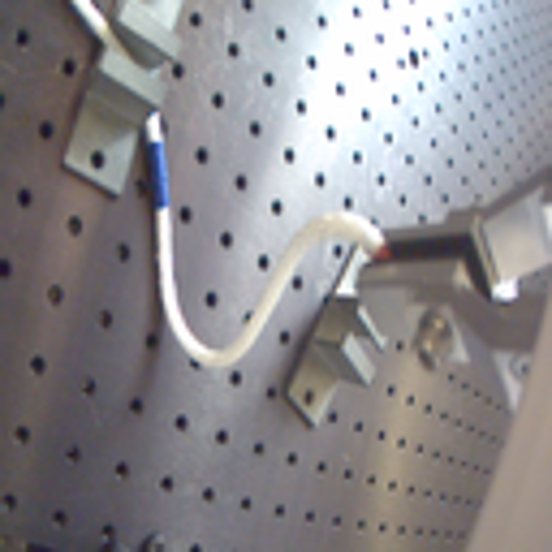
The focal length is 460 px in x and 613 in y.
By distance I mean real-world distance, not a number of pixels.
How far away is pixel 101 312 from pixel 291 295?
10.4 cm

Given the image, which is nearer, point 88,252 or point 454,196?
point 88,252

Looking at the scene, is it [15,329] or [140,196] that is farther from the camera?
[140,196]

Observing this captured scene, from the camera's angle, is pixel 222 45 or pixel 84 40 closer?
pixel 84 40

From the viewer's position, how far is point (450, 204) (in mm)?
348

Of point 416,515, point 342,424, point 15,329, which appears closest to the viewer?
point 15,329

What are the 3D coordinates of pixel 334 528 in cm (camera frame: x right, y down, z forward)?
(3.5, 12.3, 27.9)

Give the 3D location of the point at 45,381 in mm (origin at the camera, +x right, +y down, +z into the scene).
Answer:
(-102, 33, 178)

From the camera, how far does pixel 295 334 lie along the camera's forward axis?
257 mm

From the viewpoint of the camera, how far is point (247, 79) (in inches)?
9.26

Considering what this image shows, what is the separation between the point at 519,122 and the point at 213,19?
0.361m

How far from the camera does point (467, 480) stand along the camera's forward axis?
1.241ft

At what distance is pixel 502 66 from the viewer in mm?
409

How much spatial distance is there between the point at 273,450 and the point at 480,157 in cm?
27.3

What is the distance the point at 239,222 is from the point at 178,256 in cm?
3.6

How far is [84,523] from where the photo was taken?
0.187m

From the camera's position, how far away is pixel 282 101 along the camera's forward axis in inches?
9.80

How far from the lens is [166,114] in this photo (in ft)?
0.685

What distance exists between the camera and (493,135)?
1.292 feet

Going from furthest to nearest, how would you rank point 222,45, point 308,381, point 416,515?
point 416,515 > point 308,381 > point 222,45

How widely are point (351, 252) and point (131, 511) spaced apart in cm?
17.2

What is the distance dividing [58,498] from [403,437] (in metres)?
0.237

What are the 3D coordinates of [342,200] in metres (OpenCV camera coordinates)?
(0.039, -0.037, 0.277)
